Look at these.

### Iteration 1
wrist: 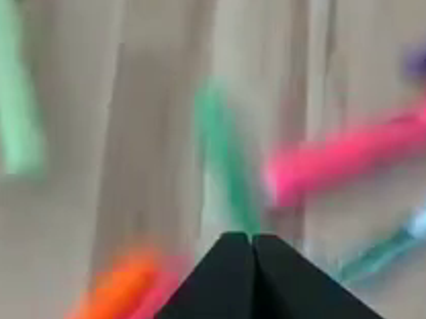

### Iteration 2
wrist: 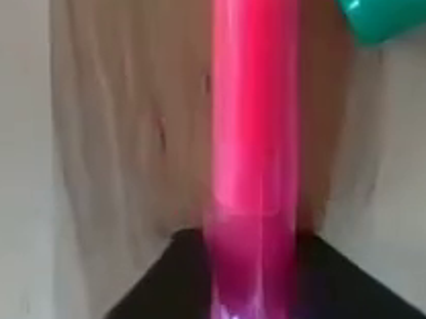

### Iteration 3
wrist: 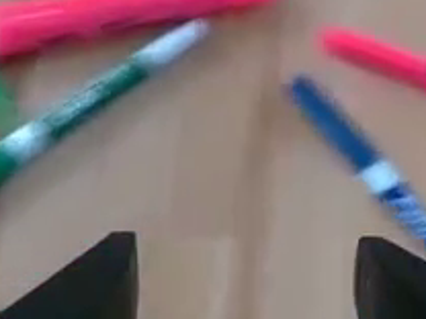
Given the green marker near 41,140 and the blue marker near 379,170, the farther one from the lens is the blue marker.
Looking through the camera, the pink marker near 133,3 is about 24.9 cm away.
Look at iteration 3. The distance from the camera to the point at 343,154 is 27.5 cm.
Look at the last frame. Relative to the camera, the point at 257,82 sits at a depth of 27.4 cm.
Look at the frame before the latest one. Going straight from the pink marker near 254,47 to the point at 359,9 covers 1.4 cm.
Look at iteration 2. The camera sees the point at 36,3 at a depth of 8.9 cm.
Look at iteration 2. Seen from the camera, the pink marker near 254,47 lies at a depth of 8.3 cm.
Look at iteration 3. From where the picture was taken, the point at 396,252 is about 10.0 cm away.
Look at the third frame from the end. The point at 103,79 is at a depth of 29.4 cm.
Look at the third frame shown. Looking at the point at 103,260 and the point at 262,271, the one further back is the point at 262,271.
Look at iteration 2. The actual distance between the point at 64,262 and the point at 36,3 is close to 4.2 cm.
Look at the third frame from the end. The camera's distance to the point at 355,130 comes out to 29.3 cm.
